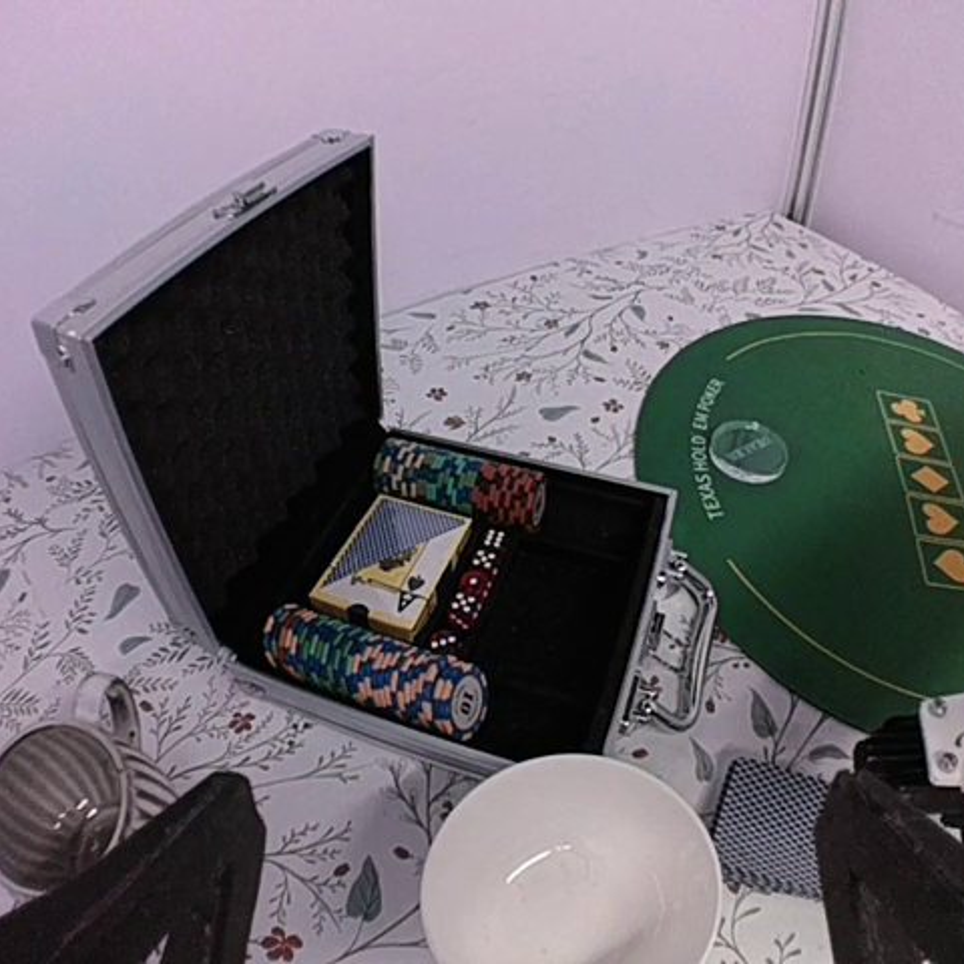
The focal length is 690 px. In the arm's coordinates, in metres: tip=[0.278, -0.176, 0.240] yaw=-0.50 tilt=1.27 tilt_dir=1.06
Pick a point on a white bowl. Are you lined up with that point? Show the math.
White bowl: pixel (573, 858)
Where the gripper would land if it went straight down: below the picture
Gap right in the picture ≈ 0.023 m
Gap up in the picture ≈ 0.049 m
Picture right, in the arm's axes = (cos(yaw), sin(yaw)) = (cos(-0.50), sin(-0.50)) = (0.878, -0.479)
Picture up, in the arm's axes = (-sin(yaw), cos(yaw)) = (0.479, 0.878)
Move = gap right × picture right + gap up × picture up = 0.023 × (0.878, -0.479) + 0.049 × (0.479, 0.878) = (0.044, 0.032) m
New position = tip + move = (0.278, -0.176) + (0.044, 0.032) = (0.322, -0.144) m
Length of the move = √(0.044² + 0.032²) = 0.054 m
Lined up (within 0.02 m)? 0.054 ≥ 0.02, so no
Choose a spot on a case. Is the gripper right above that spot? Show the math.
Case: pixel (215, 356)
Where the gripper would land if it went straight down: below the picture
Gap right in the picture ≈ -0.136 m
Gap up in the picture ≈ 0.197 m
Picture right, in the arm's axes = (cos(yaw), sin(yaw)) = (cos(-0.50), sin(-0.50)) = (0.878, -0.479)
Picture up, in the arm's axes = (-sin(yaw), cos(yaw)) = (0.479, 0.878)
Move = gap right × picture right + gap up × picture up = -0.136 × (0.878, -0.479) + 0.197 × (0.479, 0.878) = (-0.025, 0.238) m
New position = tip + move = (0.278, -0.176) + (-0.025, 0.238) = (0.253, 0.062) m
Length of the move = √((-0.025)² + 0.238²) = 0.239 m
Lined up (within 0.02 m)? 0.239 ≥ 0.02, so no
